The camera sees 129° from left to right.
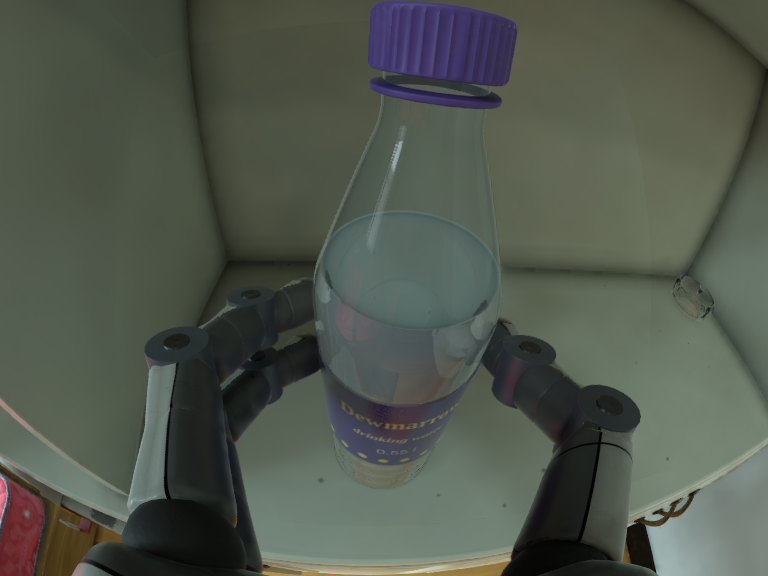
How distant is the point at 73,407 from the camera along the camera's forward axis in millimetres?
134

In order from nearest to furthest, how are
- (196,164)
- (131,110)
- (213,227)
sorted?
(131,110) → (196,164) → (213,227)

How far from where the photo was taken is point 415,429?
0.116 meters

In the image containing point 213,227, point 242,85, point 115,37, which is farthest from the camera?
point 213,227

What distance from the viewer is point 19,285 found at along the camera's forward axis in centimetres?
9.9

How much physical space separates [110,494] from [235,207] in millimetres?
312

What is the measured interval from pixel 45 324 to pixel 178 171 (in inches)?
7.42

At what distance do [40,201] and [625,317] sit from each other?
0.546 metres

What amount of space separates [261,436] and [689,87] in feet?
1.883

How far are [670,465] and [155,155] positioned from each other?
52.4 centimetres

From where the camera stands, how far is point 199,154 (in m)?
0.294

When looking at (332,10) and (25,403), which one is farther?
(332,10)

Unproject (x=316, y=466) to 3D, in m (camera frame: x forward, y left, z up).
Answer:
(0.220, 0.049, -0.129)

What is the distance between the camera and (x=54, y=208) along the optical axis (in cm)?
12.1

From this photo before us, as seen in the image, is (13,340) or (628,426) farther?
(13,340)

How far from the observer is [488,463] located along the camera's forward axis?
225 mm

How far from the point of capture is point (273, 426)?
241 millimetres

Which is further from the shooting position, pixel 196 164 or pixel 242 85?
pixel 196 164

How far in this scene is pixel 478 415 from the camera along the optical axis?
258 mm

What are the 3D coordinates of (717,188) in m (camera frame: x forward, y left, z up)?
(0.316, -0.495, 0.148)

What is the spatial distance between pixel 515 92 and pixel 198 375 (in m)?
0.335

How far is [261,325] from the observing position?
96 mm

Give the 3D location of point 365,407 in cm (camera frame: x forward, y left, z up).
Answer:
(10.7, 0.6, -3.9)
